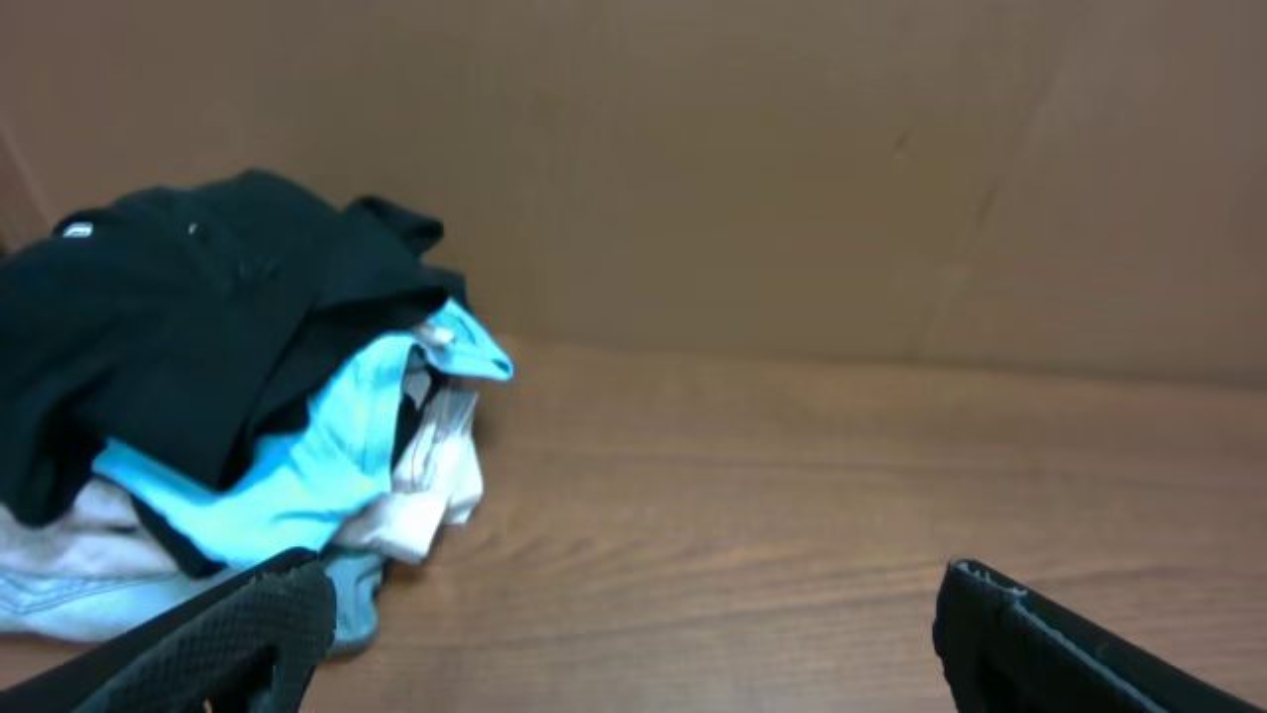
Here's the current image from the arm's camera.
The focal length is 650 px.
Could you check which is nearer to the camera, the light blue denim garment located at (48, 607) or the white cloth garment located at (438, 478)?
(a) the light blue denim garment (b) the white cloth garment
a
